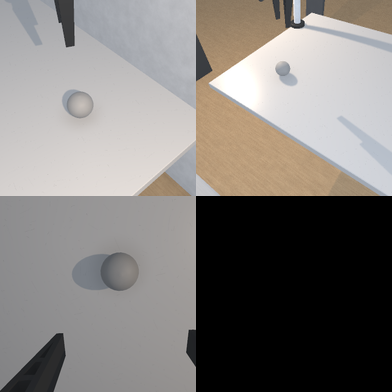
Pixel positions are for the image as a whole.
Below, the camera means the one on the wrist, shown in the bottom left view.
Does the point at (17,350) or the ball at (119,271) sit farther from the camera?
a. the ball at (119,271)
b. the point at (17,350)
b
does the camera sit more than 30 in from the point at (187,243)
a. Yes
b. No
b
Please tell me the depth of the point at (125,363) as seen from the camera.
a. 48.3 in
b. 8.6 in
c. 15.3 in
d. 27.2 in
c
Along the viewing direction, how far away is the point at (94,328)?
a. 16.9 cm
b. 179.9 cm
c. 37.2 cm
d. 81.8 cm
c
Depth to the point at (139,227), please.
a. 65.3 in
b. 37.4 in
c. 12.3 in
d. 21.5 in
c
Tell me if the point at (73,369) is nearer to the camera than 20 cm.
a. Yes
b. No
b
